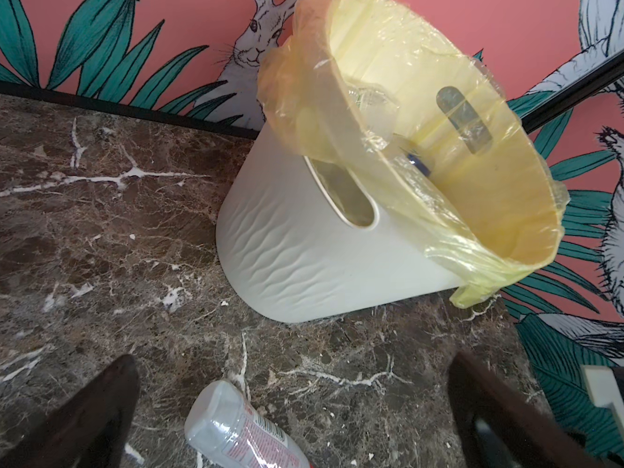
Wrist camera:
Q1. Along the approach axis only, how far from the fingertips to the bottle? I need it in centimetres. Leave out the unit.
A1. 10.0

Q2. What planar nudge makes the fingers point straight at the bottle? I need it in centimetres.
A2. left by 5.1, then down by 23.1

